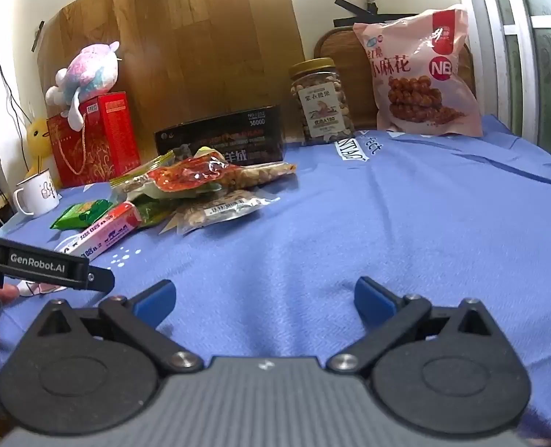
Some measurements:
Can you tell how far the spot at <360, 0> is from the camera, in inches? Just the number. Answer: 15.7
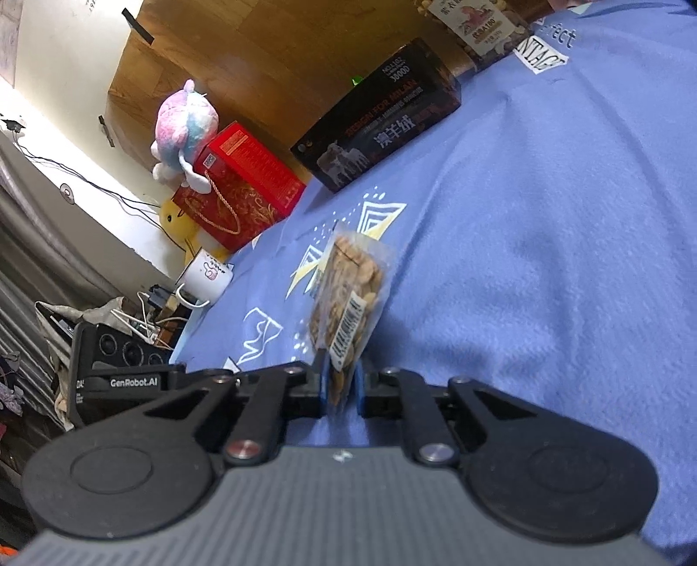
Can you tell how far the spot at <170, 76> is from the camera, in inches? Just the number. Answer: 19.5
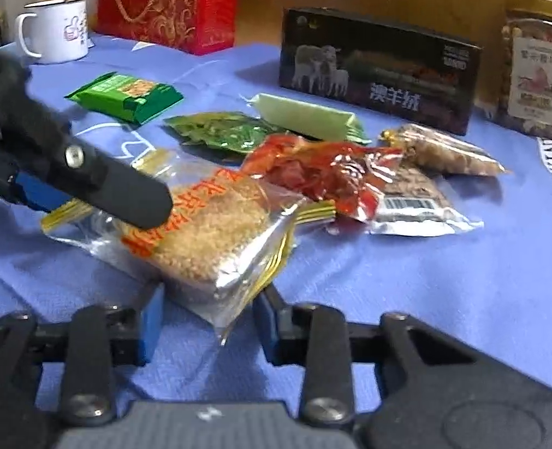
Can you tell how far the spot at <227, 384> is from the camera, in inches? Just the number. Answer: 5.2
